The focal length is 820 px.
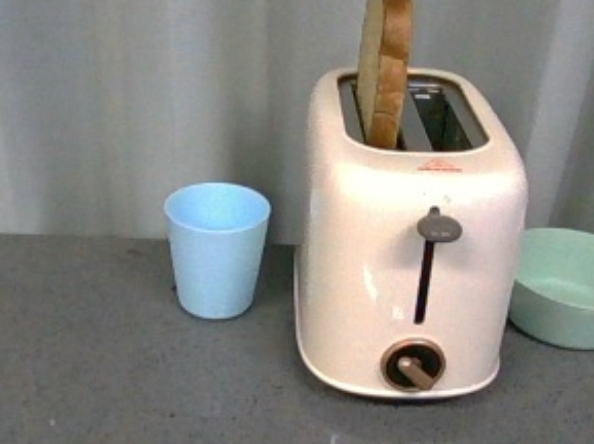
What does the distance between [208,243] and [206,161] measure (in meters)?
0.131

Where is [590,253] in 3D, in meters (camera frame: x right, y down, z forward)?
(0.245, 0.028, 0.700)

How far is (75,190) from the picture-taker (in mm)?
733

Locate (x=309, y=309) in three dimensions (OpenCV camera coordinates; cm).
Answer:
(0.8, 5.8, 53.6)

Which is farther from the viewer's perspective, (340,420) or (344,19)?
(344,19)

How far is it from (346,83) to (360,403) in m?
0.243

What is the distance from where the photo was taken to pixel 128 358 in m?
0.573

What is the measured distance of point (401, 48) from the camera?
52.7 centimetres

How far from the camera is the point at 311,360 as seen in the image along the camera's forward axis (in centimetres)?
54.3

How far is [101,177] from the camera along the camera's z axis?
0.729 m

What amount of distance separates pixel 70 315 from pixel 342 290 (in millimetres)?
232

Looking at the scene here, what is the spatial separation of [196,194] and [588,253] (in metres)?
0.332

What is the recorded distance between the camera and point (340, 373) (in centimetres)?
52.9

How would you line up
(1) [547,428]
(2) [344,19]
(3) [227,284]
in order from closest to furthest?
(1) [547,428] < (3) [227,284] < (2) [344,19]

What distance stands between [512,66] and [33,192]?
416mm

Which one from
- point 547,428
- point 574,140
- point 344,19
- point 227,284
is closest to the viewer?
point 547,428

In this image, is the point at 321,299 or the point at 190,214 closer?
the point at 321,299

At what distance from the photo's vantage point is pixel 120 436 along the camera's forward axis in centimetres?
50.0

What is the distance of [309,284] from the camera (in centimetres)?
53.0

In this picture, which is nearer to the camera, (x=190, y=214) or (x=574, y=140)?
(x=190, y=214)

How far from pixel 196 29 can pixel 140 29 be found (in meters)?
0.045

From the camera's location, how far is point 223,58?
0.665 m

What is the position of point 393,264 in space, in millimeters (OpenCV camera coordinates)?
(56, 25, 486)
